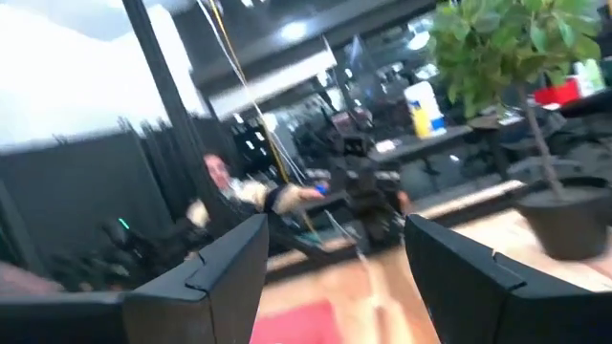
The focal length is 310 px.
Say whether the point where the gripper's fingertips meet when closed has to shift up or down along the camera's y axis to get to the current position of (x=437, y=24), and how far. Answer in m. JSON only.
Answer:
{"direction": "up", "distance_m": 0.234}

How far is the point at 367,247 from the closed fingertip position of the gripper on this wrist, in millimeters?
685

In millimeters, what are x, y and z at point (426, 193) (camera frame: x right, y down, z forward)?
(1296, 245, 3525)

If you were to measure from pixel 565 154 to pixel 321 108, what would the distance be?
261.3 centimetres

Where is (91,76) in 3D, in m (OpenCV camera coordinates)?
(-1.770, -0.763, 2.462)

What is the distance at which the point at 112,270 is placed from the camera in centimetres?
87.9

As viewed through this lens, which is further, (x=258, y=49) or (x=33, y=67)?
(x=258, y=49)

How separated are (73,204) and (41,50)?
48.01 inches

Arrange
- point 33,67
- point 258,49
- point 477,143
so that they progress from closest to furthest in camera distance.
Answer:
point 33,67 < point 477,143 < point 258,49

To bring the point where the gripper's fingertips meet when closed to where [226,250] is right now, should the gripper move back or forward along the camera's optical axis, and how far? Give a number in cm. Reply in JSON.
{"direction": "back", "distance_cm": 3.3}

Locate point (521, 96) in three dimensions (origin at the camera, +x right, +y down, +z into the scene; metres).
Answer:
(0.313, -0.114, 0.460)

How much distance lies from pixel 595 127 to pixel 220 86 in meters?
4.02

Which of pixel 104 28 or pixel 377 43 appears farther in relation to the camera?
pixel 377 43

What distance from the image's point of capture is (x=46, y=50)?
2239 mm

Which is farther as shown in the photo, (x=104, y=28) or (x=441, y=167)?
(x=441, y=167)

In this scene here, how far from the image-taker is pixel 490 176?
3.35 metres

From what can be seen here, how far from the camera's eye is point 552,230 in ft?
1.47

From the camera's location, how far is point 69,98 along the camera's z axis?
2227 mm

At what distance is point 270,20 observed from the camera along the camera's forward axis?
3529 mm

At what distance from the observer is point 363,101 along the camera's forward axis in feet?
11.61

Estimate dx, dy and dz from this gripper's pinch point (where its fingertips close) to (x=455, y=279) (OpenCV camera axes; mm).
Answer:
(24, 8, -34)

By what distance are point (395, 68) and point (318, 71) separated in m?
0.85

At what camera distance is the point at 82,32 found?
257.2cm

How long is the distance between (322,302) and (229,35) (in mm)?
3754

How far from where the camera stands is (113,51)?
2.76 meters

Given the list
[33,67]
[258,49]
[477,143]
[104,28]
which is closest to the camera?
[33,67]

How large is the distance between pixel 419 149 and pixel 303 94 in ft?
8.61
